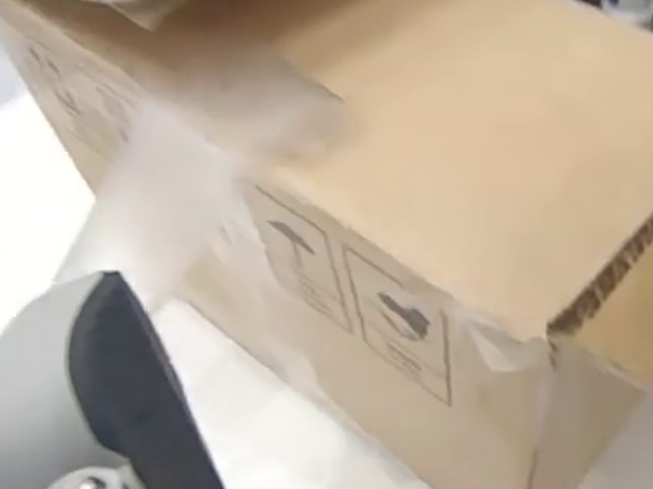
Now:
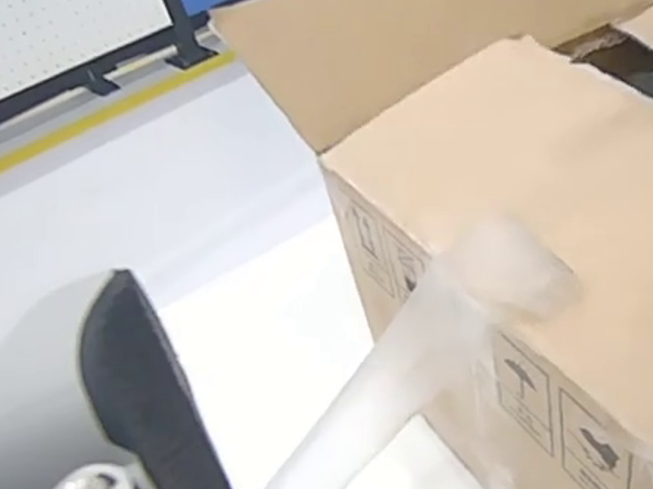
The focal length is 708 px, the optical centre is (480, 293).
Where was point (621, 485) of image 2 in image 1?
[437, 354]
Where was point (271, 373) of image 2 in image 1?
[0, 290]
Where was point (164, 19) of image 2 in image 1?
out of view
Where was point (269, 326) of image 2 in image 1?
out of view
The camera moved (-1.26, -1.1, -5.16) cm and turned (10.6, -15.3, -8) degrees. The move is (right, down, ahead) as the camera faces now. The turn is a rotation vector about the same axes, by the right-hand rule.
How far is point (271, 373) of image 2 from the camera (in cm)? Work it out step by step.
Match in image 1: (0, 290)
Lens distortion: too large to triangulate
Depth by eye ≈ 44.9 cm
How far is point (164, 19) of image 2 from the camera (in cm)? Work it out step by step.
Match in image 1: out of view, so can't triangulate
Depth by eye ≈ 220.5 cm
